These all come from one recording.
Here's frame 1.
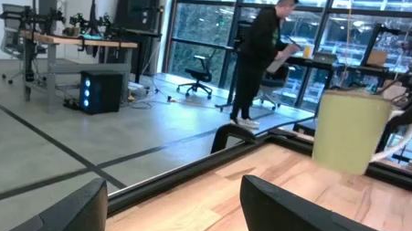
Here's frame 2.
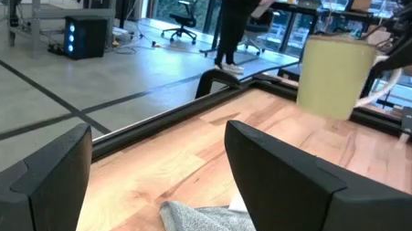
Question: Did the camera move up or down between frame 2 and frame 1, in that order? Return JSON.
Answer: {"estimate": "up"}

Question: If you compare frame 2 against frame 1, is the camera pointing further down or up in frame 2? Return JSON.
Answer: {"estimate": "down"}

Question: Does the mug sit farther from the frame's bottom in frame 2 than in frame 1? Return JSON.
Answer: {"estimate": "yes"}

